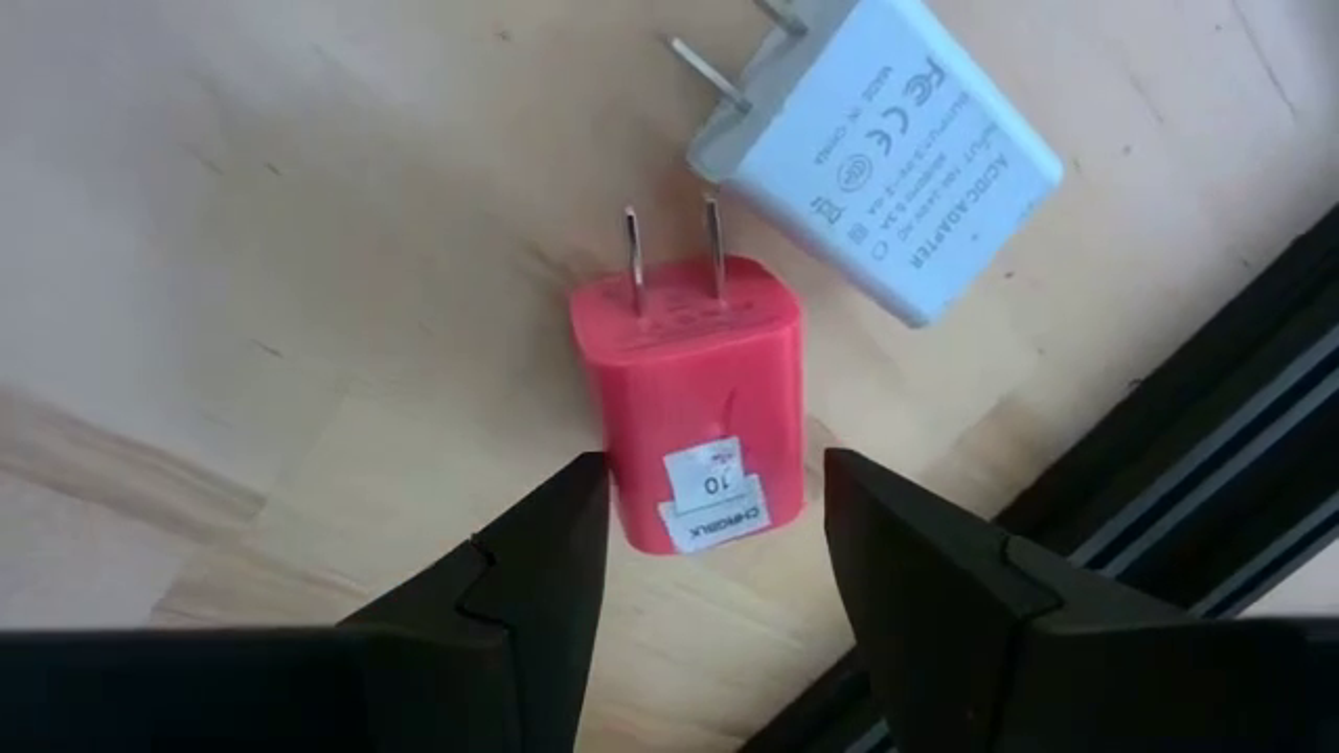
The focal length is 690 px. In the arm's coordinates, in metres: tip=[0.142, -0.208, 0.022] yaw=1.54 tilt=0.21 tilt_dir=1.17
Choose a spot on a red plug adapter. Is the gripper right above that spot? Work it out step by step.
Red plug adapter: pixel (691, 377)
Spot straight below the gripper: (727, 481)
Gap right in the picture ≈ -0.006 m
Gap up in the picture ≈ 0.019 m
Picture right, in the arm's axes = (cos(yaw), sin(yaw)) = (cos(1.54), sin(1.54)) = (0.031, 1.000)
Picture up, in the arm's axes = (-sin(yaw), cos(yaw)) = (-1.000, 0.031)
Move = gap right × picture right + gap up × picture up = -0.006 × (0.031, 1.000) + 0.019 × (-1.000, 0.031) = (-0.019, -0.005) m
New position = tip + move = (0.142, -0.208) + (-0.019, -0.005) = (0.123, -0.213) m
Length of the move = √((-0.019)² + (-0.005)²) = 0.01965 m
Lined up (within 0.02 m)? 0.01965 < 0.02, so yes
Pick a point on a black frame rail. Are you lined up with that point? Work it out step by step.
Black frame rail: pixel (1172, 482)
Spot straight below the gripper: (727, 481)
Gap right in the picture ≈ 0.113 m
Gap up in the picture ≈ -0.027 m
Picture right, in the arm's axes = (cos(yaw), sin(yaw)) = (cos(1.54), sin(1.54)) = (0.031, 1.000)
Picture up, in the arm's axes = (-sin(yaw), cos(yaw)) = (-1.000, 0.031)
Move = gap right × picture right + gap up × picture up = 0.113 × (0.031, 1.000) + (-0.027) × (-1.000, 0.031) = (0.031, 0.112) m
New position = tip + move = (0.142, -0.208) + (0.031, 0.112) = (0.173, -0.096) m
Length of the move = √(0.031² + 0.112²) = 0.116 m
Lined up (within 0.02 m)? 0.116 ≥ 0.02, so no
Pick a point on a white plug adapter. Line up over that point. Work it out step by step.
White plug adapter: pixel (879, 145)
Spot straight below the gripper: (727, 481)
Gap right in the picture ≈ 0.023 m
Gap up in the picture ≈ 0.051 m
Picture right, in the arm's axes = (cos(yaw), sin(yaw)) = (cos(1.54), sin(1.54)) = (0.031, 1.000)
Picture up, in the arm's axes = (-sin(yaw), cos(yaw)) = (-1.000, 0.031)
Move = gap right × picture right + gap up × picture up = 0.023 × (0.031, 1.000) + 0.051 × (-1.000, 0.031) = (-0.050, 0.025) m
New position = tip + move = (0.142, -0.208) + (-0.050, 0.025) = (0.092, -0.183) m
Length of the move = √((-0.050)² + 0.025²) = 0.056 m
Lined up to begin with (within 0.02 m)? 0.056 ≥ 0.02, so no
